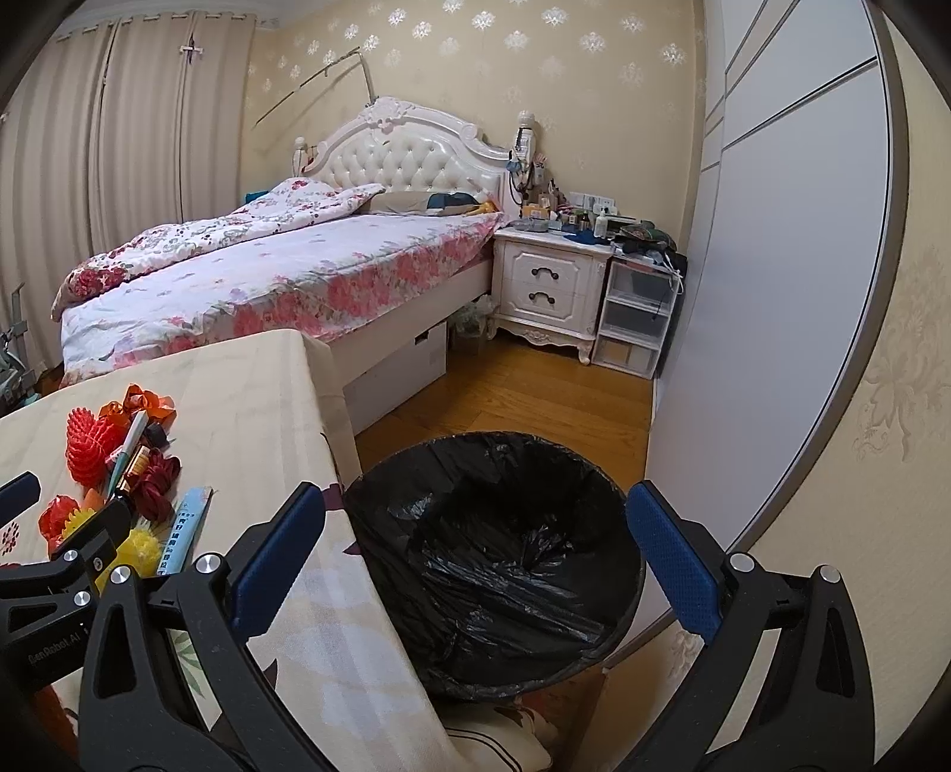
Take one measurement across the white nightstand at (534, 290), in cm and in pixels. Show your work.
True span ≈ 49.7 cm
Opposite edges: (492, 283), (599, 303)
Span in pixels = √((599 - 492)² + (303 - 283)²) = 109 px
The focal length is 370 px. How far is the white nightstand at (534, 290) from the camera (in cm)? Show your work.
Distance = focal length × true span / span in pixels = 370 × 49.7 / 109 = 168.7 cm
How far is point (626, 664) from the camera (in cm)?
45.5
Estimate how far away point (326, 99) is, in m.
1.945
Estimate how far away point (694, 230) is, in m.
1.297
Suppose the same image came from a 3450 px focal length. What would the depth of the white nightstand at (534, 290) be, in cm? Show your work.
Distance = focal length × true span / span in pixels = 3450 × 49.7 / 109 = 1573.1 cm
